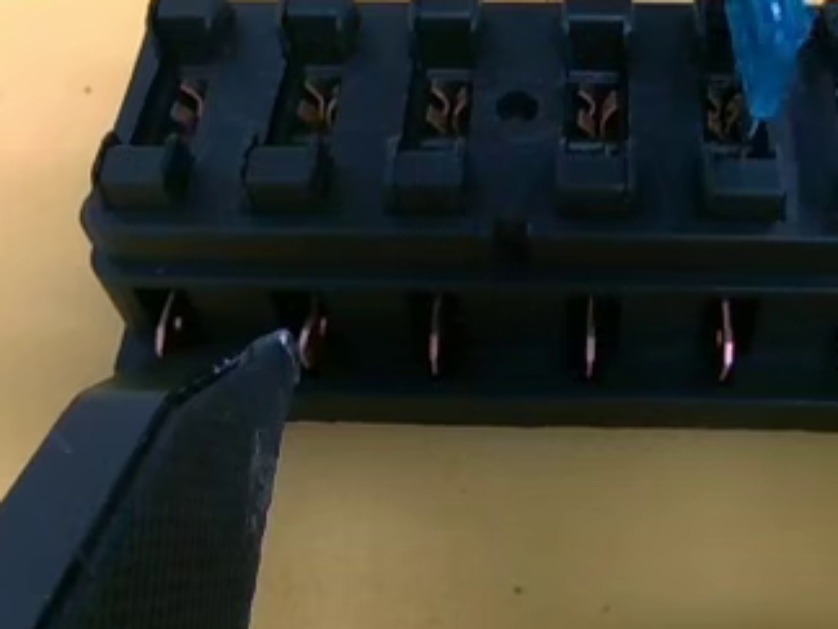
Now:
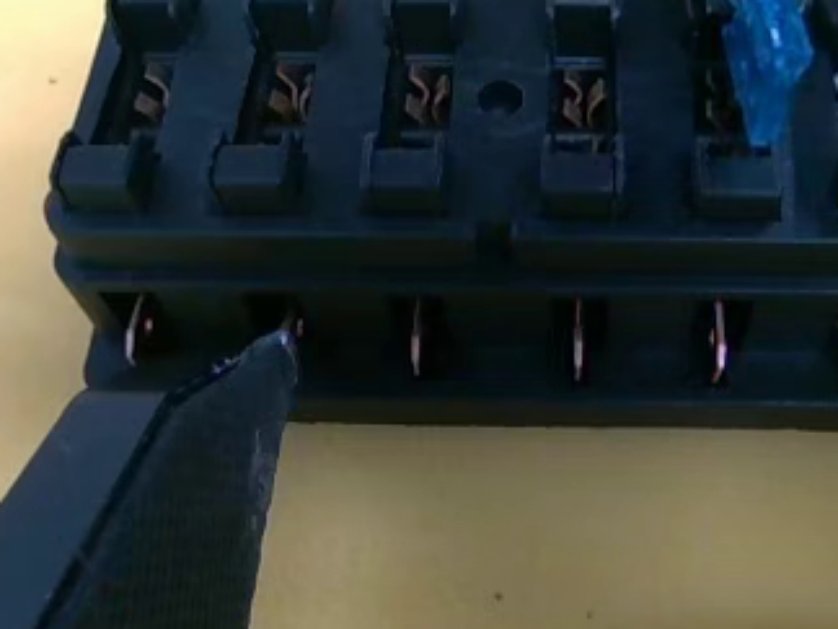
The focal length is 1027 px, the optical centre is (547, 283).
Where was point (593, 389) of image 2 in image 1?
[604, 387]
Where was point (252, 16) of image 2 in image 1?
[284, 31]
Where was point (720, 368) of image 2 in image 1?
[727, 366]
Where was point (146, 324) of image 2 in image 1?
[175, 321]
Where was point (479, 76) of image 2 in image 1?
[497, 88]
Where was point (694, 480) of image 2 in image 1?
[704, 480]
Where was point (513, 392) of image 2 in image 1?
[530, 392]
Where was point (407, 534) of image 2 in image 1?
[426, 529]
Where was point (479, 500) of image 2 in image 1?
[496, 497]
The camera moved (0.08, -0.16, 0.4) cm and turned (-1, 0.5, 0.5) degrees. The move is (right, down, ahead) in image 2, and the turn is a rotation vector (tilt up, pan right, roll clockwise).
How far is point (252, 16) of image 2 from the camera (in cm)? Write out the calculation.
In image 1: (284, 31)
Lens distortion: small
With the camera's turn undone = (284, 31) rotated by (1, -0.5, -0.5) degrees = (271, 14)
Parallax in x = 271 − 252 = 19 px
Pixels from centre = 271 − 547 = -276 px
Depth = (focal length × move right − pixels from centre × move ahead) / parallax = (1027 × 0.08 − (-276) × 0.4) / 19 = (82.16 − (-110.4)) / 19 = 192.56 / 19 = 10.1 cm
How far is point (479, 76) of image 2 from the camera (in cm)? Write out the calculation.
In image 1: (497, 88)
Lens distortion: small
With the camera's turn undone = (497, 88) rotated by (1, -0.5, -0.5) degrees = (486, 70)
Parallax in x = 486 − 479 = 7 px, too small to triangulate
Depth by eye ≈ 10.7 cm
